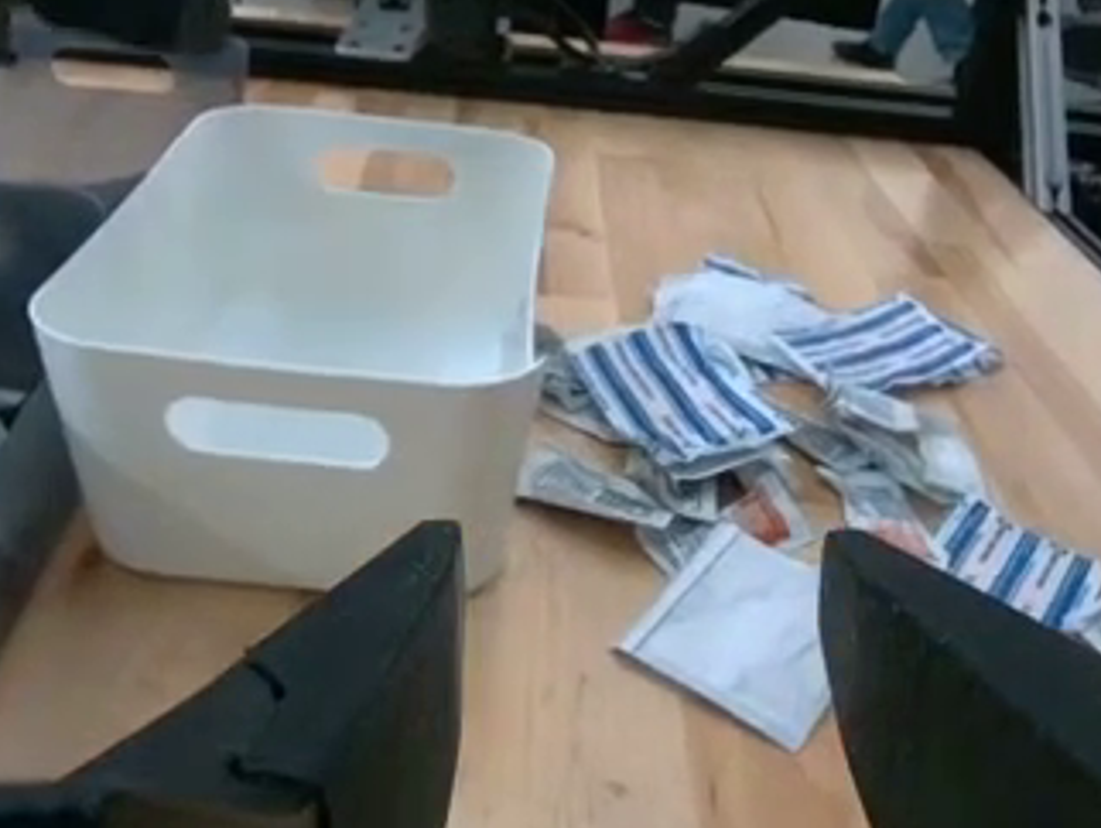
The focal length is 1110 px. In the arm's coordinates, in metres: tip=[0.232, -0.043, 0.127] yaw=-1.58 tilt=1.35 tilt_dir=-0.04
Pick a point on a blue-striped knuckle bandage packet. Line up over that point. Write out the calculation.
Blue-striped knuckle bandage packet: pixel (668, 381)
Going straight down, the gripper lands: below the image
Offset right in the image ≈ 0.049 m
Offset up in the image ≈ 0.275 m
Image right, in the arm's axes = (cos(yaw), sin(yaw)) = (cos(-1.58), sin(-1.58)) = (-0.009, -1.000)
Image up, in the arm's axes = (-sin(yaw), cos(yaw)) = (1.000, -0.009)
Move = offset right × image right + offset up × image up = 0.049 × (-0.009, -1.000) + 0.275 × (1.000, -0.009) = (0.275, -0.051) m
New position = tip + move = (0.232, -0.043) + (0.275, -0.051) = (0.507, -0.094) m
Length of the move = √(0.275² + (-0.051)²) = 0.280 m
Lined up before the move (within 0.02 m)? 0.280 ≥ 0.02, so no
